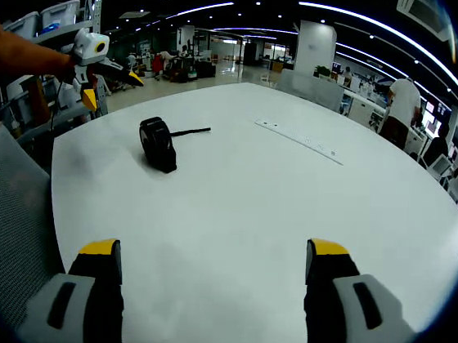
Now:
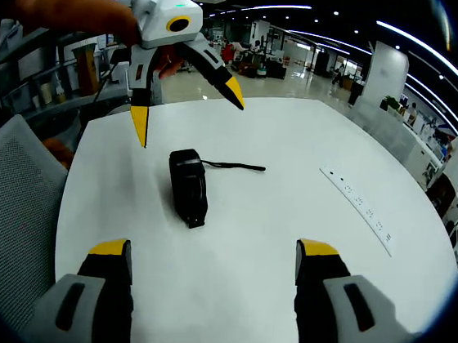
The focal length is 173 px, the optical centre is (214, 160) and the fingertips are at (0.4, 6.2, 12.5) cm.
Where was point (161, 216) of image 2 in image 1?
[141, 172]
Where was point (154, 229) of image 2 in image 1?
[138, 182]
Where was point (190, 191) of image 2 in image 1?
[162, 140]
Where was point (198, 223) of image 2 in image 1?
[172, 168]
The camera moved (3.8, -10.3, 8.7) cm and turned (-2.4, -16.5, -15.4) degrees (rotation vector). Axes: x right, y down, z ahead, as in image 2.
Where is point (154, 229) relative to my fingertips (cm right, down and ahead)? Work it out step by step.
In image 1: (138, 182)
Lens distortion: too large to triangulate
Depth ≈ 23.4 cm
Right of the camera ≈ -9.0 cm
Down from the camera ≈ 10.2 cm
Offset = (right, down, depth) − fingertips = (-9.0, 10.2, 23.4) − (0.4, 6.2, 12.5) = (-9.4, 4.0, 10.9) cm
Is that point where the fingertips would close? no
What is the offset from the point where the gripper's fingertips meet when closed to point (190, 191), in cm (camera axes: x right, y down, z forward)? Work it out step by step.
In image 1: (162, 140)
Lens distortion: small
With the camera's turn undone = (162, 140) rotated by (2.4, 16.5, 15.4) degrees = (220, 127)
Parallax in y = 127 − 191 = -64 px
Pixels from centre = 127 − 160 = -33 px
Depth = (focal length × move down − pixels from centre × move ahead) / parallax = (173 × (-10.3) − (-33) × 8.7) / (-64) = (-1781.9 − (-287.1)) / (-64) = -1494.8 / (-64) = 23.4 cm
Right of the camera = (x − centre x) × depth / focal length = (190 − 214) × 23.4 / 173 = -3.2 cm
Down from the camera = (y − centre y) × depth / focal length = (191 − 160) × 23.4 / 173 = 4.2 cm
Offset = (right, down, depth) − fingertips = (-3.2, 4.2, 23.4) − (0.4, 6.2, 12.5) = (-3.6, -2.0, 10.9) cm
Is that point where the fingertips would close? no
